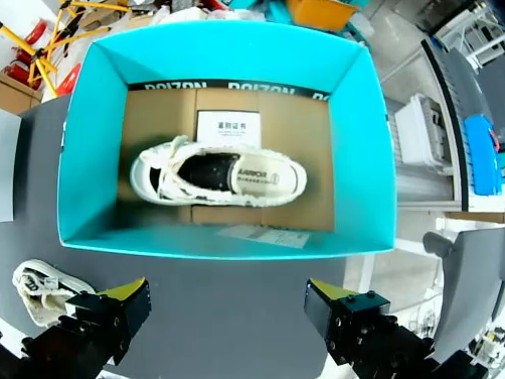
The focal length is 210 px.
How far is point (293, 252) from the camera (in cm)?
20.3
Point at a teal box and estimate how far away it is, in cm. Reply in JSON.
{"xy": [122, 60], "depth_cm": 24.6}
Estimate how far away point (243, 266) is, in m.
0.35
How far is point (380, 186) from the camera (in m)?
0.22
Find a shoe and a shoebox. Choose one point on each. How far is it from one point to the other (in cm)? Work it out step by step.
Shoe: at (180, 171), depth ≈ 28.4 cm
Shoebox: at (138, 98), depth ≈ 33.5 cm
Difference in the image plane ≈ 18.9 cm
Depth difference = 33.5 − 28.4 = 5.1 cm
Straight-line distance = √(difference in the image plane² + depth difference²) = √(18.9² + 5.1²) = 19.6 cm
